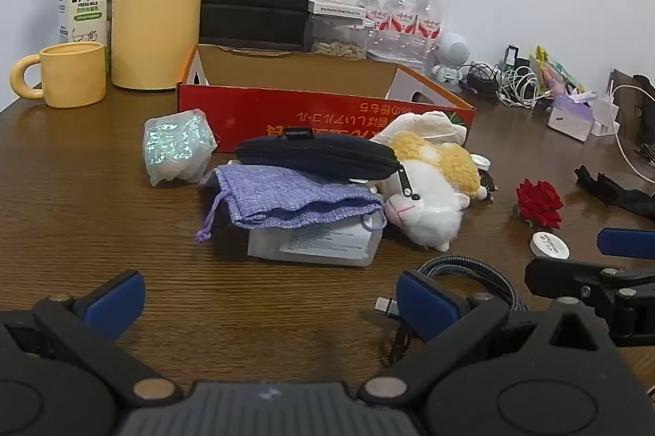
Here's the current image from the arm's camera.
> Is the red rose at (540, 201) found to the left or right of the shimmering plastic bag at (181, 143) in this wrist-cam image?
Right
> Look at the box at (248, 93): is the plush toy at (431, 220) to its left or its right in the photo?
Right
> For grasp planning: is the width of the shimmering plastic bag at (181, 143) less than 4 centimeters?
No
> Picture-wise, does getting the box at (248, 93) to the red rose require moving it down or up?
Down
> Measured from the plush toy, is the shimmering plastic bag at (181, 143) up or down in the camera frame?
Up
